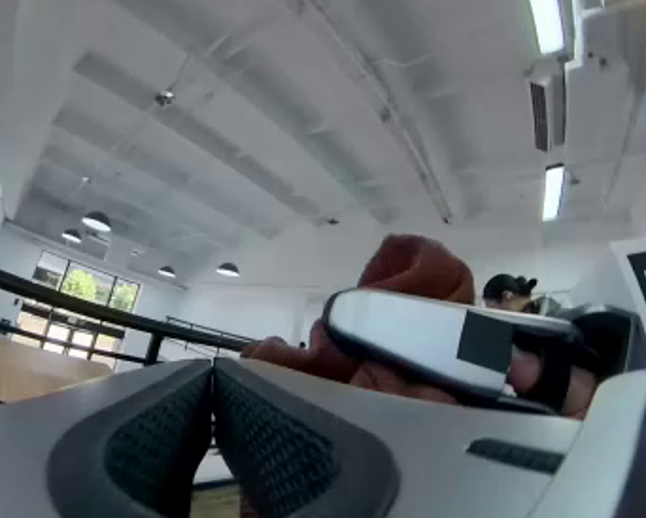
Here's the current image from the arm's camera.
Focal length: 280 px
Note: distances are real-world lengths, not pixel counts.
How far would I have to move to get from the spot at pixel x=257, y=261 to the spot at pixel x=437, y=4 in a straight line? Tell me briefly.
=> 20.4 ft or so.
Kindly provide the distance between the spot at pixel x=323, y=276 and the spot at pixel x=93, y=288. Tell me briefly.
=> 20.4 ft or so.
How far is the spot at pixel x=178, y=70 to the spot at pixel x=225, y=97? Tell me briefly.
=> My estimate is 2.3 ft.
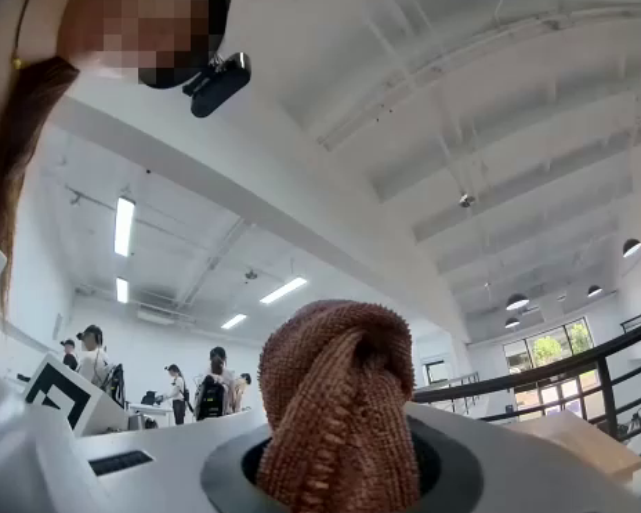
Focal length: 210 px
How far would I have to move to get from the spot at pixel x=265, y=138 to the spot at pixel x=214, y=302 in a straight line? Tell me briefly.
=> 18.1 ft or so.
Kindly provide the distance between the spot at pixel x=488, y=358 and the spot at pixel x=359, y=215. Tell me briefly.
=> 24.6 ft or so.
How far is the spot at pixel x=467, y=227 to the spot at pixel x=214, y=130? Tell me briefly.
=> My estimate is 14.5 ft.
